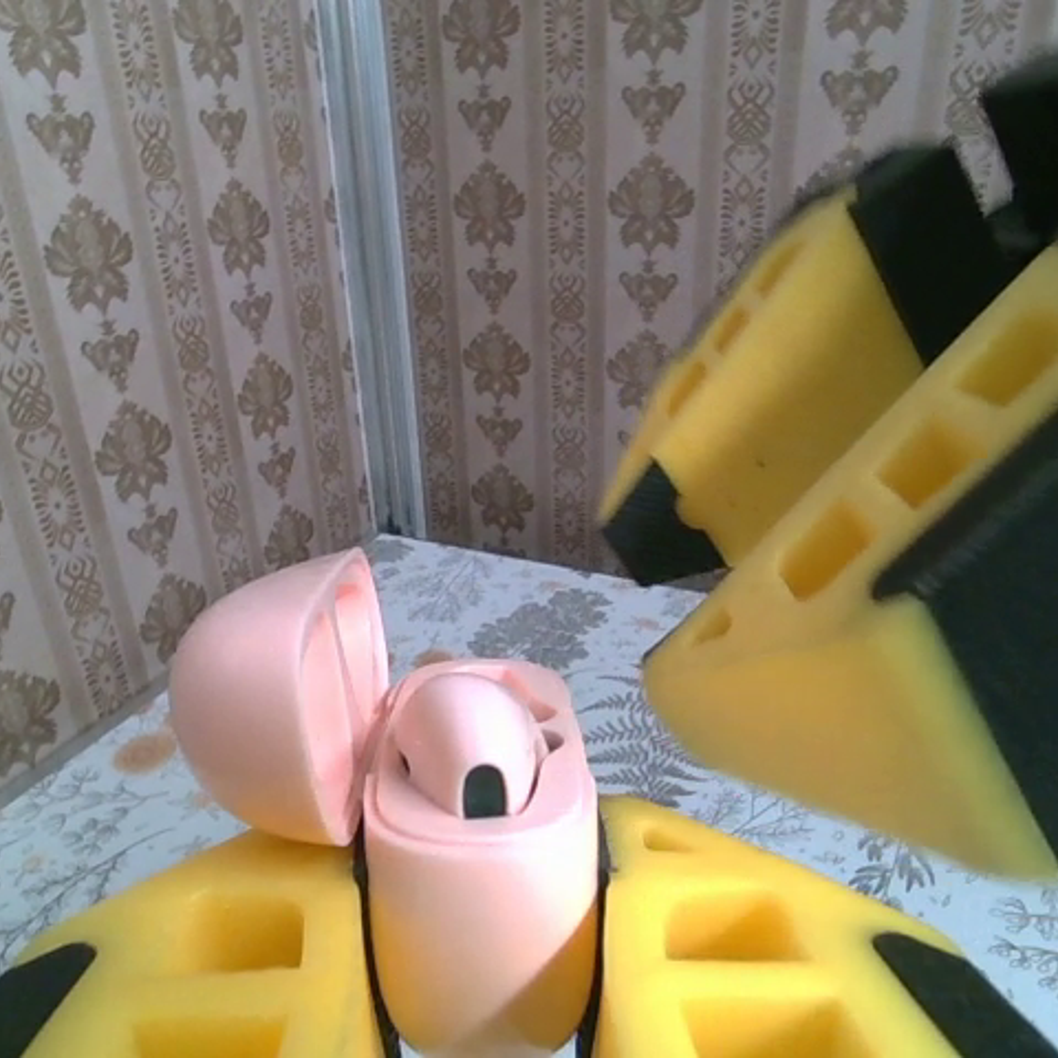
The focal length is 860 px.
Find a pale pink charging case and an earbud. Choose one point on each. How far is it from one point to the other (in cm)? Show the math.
Pale pink charging case: pixel (294, 728), depth: about 6.6 cm
Earbud: pixel (466, 737), depth: about 7.0 cm
Difference across the image: about 1.3 cm
Depth difference = 7.0 - 6.6 = 0.4 cm
Total distance = sqrt(difference across the image^2 + depth difference^2) = sqrt(1.3^2 + 0.4^2) = 1.4 cm
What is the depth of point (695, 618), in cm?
9.7
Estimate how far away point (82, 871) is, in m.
0.46
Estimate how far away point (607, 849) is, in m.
0.07
